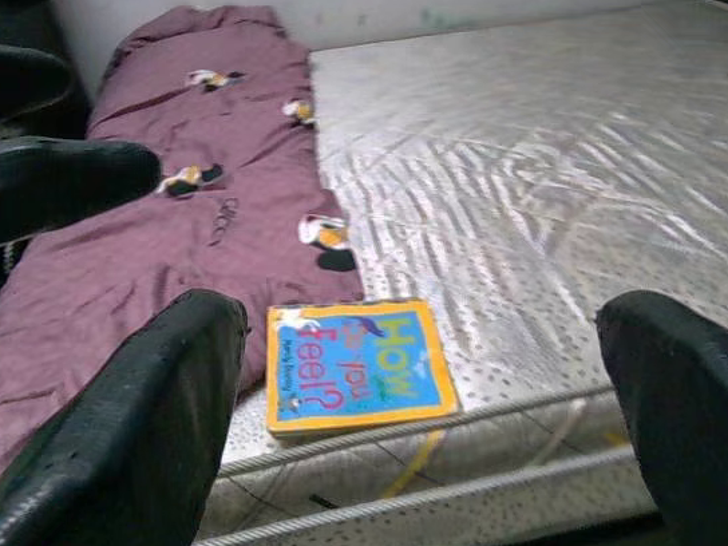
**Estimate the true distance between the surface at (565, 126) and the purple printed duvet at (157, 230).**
73.5 centimetres.

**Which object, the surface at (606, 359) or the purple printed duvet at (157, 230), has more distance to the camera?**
The purple printed duvet at (157, 230).

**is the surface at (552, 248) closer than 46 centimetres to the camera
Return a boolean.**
False

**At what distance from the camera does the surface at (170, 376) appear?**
7.0 centimetres.

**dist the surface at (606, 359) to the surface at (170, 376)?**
7.8 centimetres.

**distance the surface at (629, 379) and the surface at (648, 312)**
1.3 centimetres.

